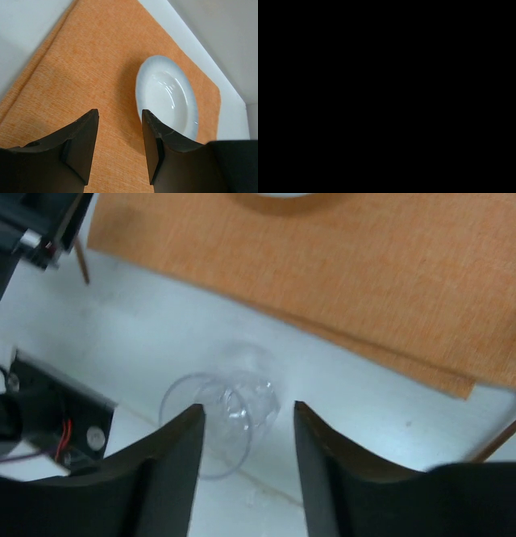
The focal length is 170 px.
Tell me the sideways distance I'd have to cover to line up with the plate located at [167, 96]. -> 0.083 metres to the right.
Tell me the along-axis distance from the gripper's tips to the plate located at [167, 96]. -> 0.130 metres from the fingertips.
